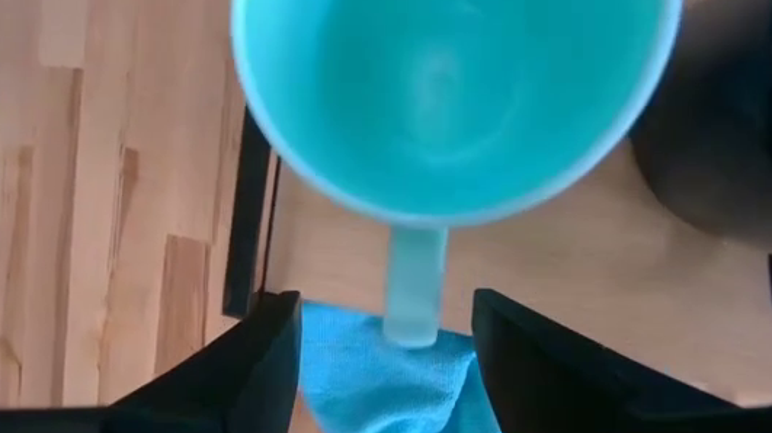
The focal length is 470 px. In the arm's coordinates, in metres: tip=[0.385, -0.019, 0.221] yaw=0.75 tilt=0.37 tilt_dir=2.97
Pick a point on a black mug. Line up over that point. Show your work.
Black mug: at (729, 140)
Where the gripper would land: (395, 303)
Offset right in the image: about 0.076 m
Offset up in the image: about 0.039 m
Image right, in the arm's axes = (cos(yaw), sin(yaw)) = (cos(0.75), sin(0.75)) = (0.732, 0.682)
Image up, in the arm's axes = (-sin(yaw), cos(yaw)) = (-0.682, 0.732)
Move = offset right * image right + offset up * image up = 0.076 * (0.732, 0.682) + 0.039 * (-0.682, 0.732) = (0.029, 0.080) m
Target = tip + move = (0.385, -0.019) + (0.029, 0.080) = (0.414, 0.061) m
Distance to move = sqrt(0.029^2 + 0.080^2) = 0.085 m
Lined up before the move (within 0.02 m)? 0.085 >= 0.02, so no
